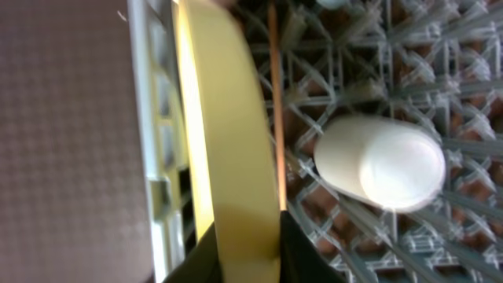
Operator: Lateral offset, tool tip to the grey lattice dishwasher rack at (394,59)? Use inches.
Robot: Right: 5.7 inches.
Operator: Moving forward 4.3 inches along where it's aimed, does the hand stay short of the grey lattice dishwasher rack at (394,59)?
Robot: Yes.
